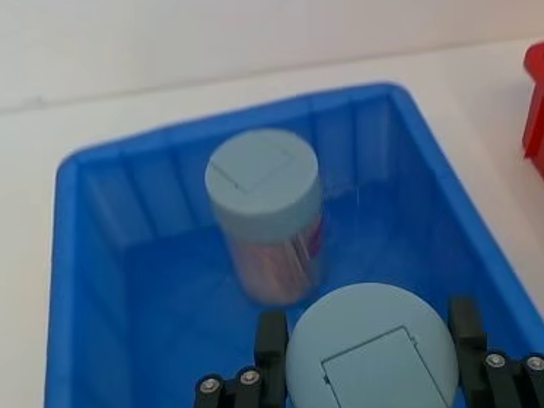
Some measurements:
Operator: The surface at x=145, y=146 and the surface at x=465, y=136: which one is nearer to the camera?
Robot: The surface at x=145, y=146 is closer to the camera.
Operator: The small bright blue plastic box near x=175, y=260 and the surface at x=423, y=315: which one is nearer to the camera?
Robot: Should be the surface at x=423, y=315.
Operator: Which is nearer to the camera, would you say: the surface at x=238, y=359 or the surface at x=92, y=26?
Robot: It looks like the surface at x=238, y=359 is nearer.
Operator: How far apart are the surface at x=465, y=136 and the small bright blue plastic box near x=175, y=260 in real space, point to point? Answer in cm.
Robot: My estimate is 19.5 centimetres.
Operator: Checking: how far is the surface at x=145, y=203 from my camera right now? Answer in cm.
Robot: 30.3 centimetres, roughly.
